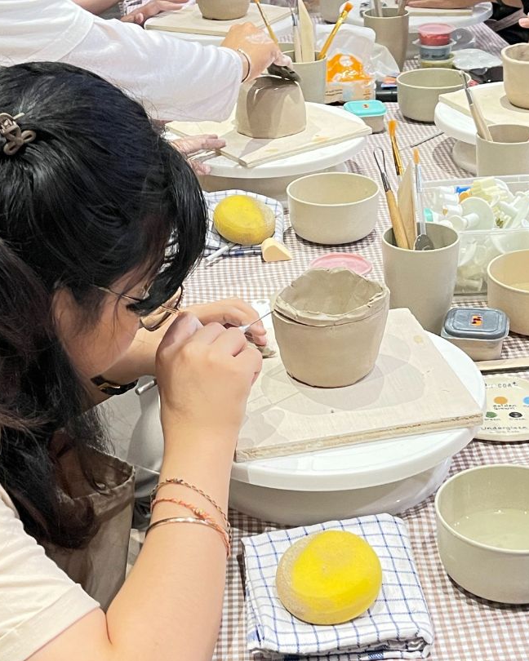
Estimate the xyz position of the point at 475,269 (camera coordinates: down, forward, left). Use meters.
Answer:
(-0.09, 1.20, -0.30)

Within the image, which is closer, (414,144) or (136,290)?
(136,290)

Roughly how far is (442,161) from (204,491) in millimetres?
1068

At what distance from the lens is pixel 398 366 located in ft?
3.10

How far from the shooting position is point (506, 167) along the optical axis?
139 cm

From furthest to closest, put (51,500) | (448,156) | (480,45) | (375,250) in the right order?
(480,45), (448,156), (375,250), (51,500)

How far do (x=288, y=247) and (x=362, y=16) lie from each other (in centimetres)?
115

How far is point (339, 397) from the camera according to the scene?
0.90 metres

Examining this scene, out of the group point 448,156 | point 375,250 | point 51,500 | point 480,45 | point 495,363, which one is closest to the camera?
point 51,500

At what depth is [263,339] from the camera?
0.98m

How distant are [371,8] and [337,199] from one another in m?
1.10

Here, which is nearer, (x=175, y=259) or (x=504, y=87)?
(x=175, y=259)

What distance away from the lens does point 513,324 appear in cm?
112

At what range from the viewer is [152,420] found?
94 cm

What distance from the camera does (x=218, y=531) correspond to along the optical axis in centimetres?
73

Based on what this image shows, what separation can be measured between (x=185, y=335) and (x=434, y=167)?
0.90 m

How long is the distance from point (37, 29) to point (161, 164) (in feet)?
2.83

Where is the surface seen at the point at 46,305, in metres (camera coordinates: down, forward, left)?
(-0.02, 0.67, 0.17)

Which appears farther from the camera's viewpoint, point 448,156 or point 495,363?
point 448,156

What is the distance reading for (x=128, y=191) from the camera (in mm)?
694

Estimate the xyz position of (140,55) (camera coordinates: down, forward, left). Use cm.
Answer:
(-51, 159, 23)

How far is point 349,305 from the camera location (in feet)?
3.14

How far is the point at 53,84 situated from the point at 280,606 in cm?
47
